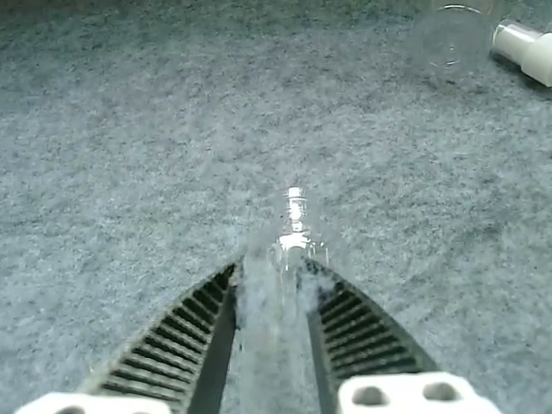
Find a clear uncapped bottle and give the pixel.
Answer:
(294,231)

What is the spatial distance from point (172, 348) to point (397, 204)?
0.453 feet

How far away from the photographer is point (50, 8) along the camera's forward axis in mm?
324

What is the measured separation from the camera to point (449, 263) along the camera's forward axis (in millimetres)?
185

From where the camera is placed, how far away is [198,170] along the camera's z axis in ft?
0.739

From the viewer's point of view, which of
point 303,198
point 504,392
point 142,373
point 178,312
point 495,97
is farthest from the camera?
point 495,97

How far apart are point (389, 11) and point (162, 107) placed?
0.157m

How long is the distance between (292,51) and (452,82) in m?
0.096

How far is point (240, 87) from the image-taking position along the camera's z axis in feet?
0.839

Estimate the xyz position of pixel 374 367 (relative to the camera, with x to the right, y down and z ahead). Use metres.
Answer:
(0.020, 0.033, 0.088)

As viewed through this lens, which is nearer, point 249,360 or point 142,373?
point 142,373

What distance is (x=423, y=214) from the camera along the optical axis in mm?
199

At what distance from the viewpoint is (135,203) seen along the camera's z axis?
21.8cm

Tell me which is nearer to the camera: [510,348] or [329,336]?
[329,336]

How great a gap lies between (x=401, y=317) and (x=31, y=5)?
348mm

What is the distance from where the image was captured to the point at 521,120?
0.223 metres

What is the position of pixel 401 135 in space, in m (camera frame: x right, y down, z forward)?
(0.065, -0.037, 0.225)

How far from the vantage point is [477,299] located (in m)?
0.176
